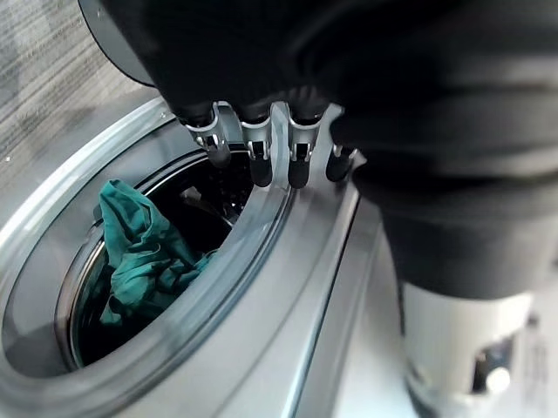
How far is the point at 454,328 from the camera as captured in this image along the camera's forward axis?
0.234 ft

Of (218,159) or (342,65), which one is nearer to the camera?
(342,65)

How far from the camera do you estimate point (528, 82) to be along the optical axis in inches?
1.71

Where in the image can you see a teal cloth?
(144, 252)

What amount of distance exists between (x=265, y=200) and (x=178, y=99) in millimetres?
110

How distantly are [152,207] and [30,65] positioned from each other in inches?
14.44

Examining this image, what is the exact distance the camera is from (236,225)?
0.616 ft

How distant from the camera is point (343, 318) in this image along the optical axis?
0.12 m

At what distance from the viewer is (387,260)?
0.13m

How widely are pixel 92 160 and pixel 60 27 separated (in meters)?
0.32

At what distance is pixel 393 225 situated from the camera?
7.0 centimetres

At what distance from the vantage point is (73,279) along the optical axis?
34.4 cm

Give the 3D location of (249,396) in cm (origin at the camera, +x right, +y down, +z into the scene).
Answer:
(-1.5, 7.6, 12.3)

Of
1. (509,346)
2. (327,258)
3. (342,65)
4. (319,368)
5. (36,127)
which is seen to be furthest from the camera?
(36,127)

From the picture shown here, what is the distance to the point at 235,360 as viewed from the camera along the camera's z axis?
13.4cm

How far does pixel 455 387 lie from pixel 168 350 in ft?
0.47

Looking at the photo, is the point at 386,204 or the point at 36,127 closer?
the point at 386,204

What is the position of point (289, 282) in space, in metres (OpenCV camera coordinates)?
(0.004, 0.030, 0.148)
